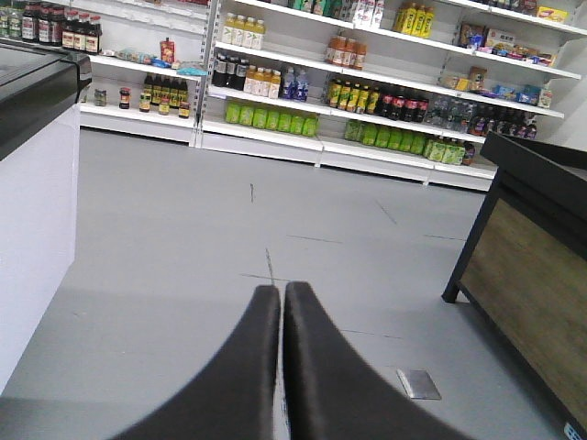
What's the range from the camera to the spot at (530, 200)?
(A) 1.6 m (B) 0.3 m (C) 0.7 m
(A)
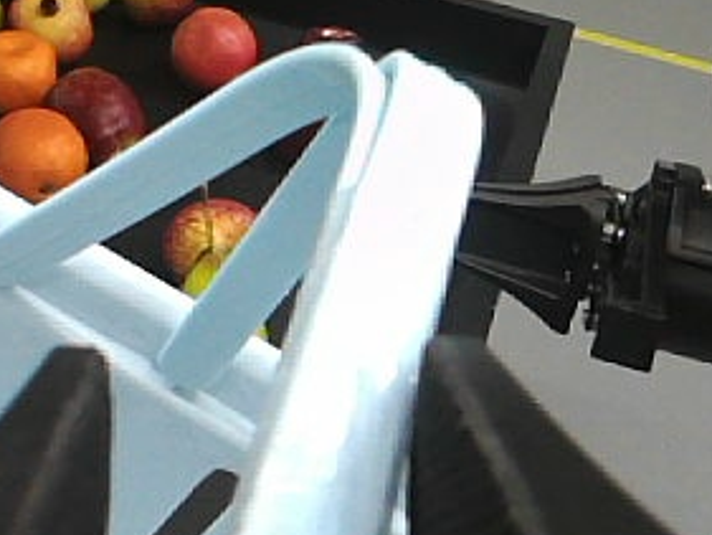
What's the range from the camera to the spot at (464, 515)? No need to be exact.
0.1 m
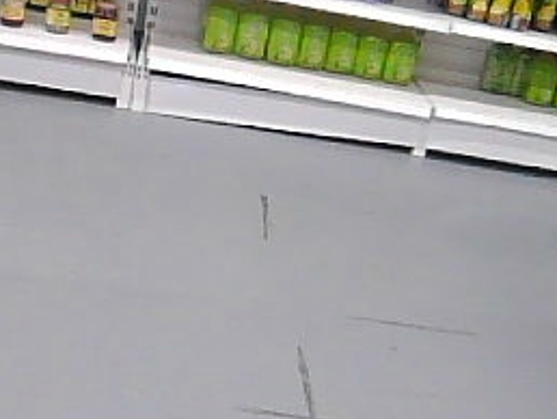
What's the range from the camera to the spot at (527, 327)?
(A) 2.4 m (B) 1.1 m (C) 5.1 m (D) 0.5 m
(A)
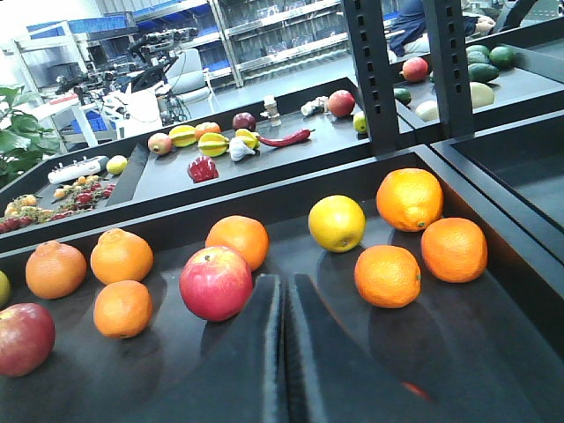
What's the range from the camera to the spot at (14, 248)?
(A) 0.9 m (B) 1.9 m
(A)
